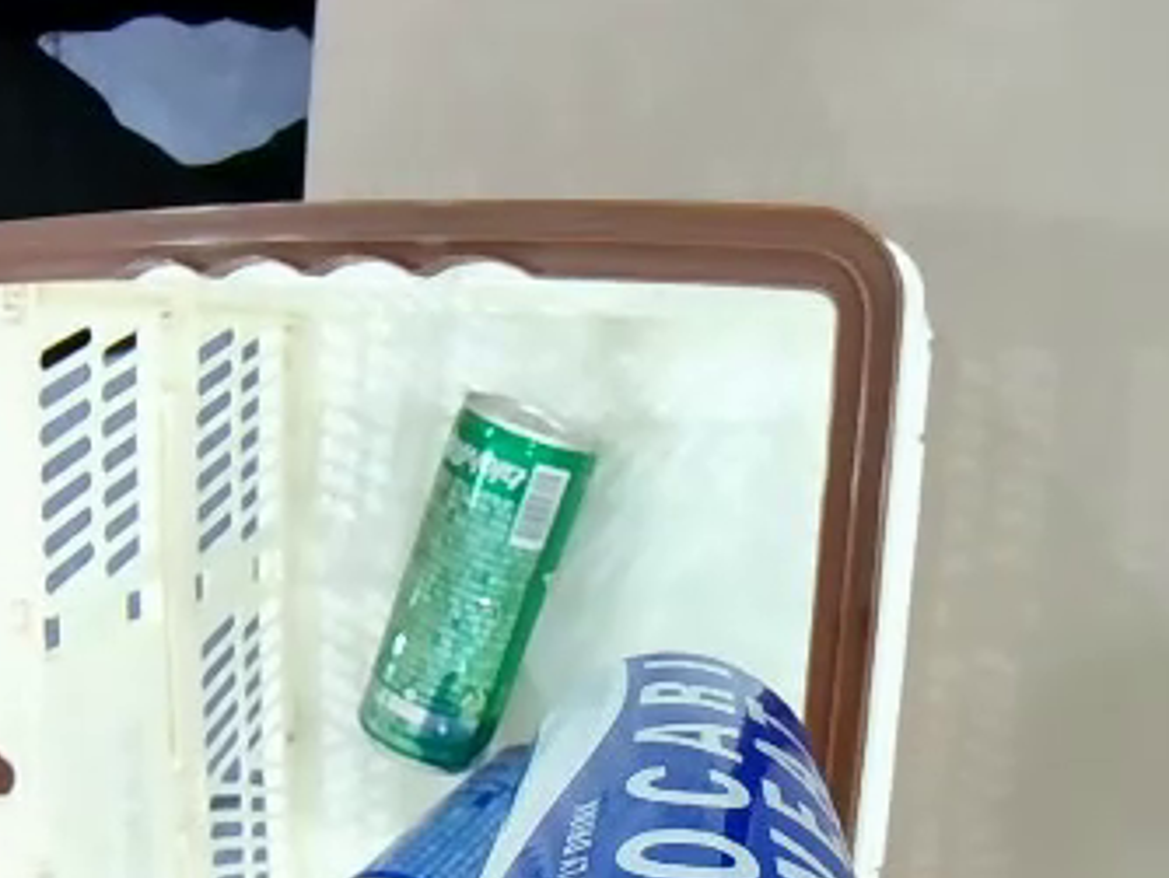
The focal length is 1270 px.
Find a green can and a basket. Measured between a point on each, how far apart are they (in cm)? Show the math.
Green can: at (512, 470), depth ≈ 41.9 cm
Basket: at (176, 414), depth ≈ 40.7 cm
Difference in the image plane ≈ 11.7 cm
Depth difference = 41.9 − 40.7 = 1.2 cm
Total distance = √(difference in the image plane² + depth difference²) = √(11.7² + 1.2²) = 11.8 cm
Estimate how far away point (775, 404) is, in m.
0.442
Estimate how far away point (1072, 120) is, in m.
0.400
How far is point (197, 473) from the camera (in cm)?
42.5
